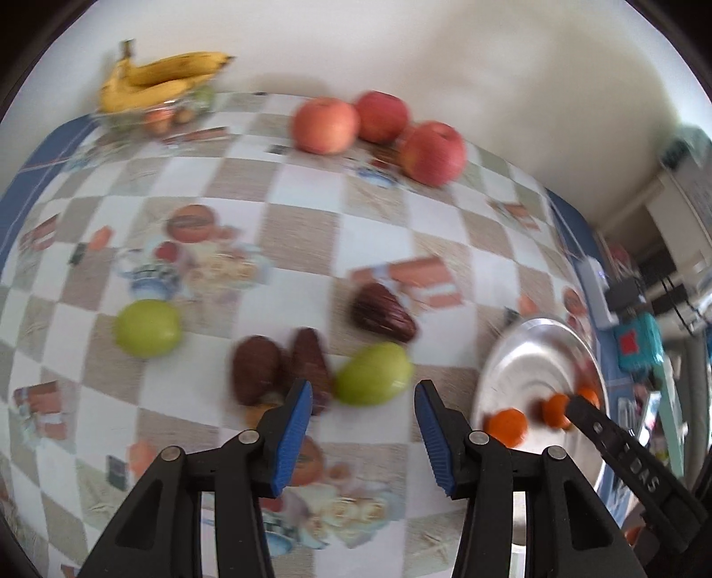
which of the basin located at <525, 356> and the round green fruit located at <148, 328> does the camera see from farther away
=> basin
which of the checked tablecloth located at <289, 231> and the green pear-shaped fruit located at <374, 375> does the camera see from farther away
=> checked tablecloth
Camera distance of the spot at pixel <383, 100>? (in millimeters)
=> 255
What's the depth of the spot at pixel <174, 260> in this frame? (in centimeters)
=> 18.4
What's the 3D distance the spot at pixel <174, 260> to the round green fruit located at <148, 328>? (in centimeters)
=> 7.5
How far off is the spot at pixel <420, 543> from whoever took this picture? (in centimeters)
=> 15.2
